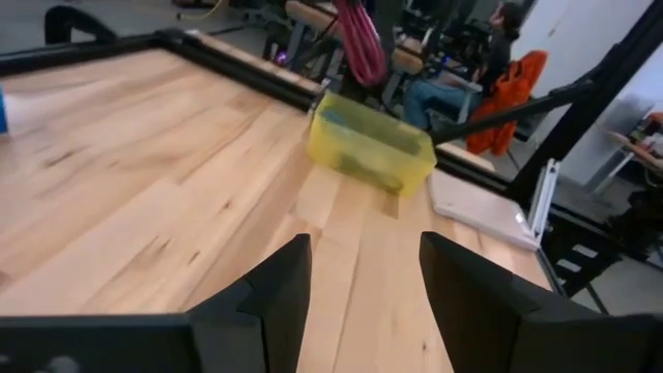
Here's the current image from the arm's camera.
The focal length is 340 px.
- How far off is the bin at 372,148 from whoever took this picture?
[A] 11.8 in [B] 29.2 in [C] 7.5 in [D] 18.6 in
- [D] 18.6 in
- How far off is the surface at 134,124 from whoever took this picture?
[A] 31.4 in [B] 15.5 in
- [B] 15.5 in
- How far off is the surface at 333,316 from whoever took this picture?
[A] 18.3 in [B] 11.1 in
- [B] 11.1 in
- How far off is the surface at 452,295 from whoever took this picture?
[A] 5.8 in [B] 10.3 in [C] 3.3 in
- [C] 3.3 in
- How far off is the surface at 266,326 from whoever took this picture?
[A] 2.4 in [B] 4.7 in [C] 9.4 in [D] 1.2 in
- [A] 2.4 in
- How far off is the surface at 637,121 from whoever took this picture?
[A] 27.2 in [B] 58.6 in [C] 270.9 in [D] 126.0 in
- [D] 126.0 in
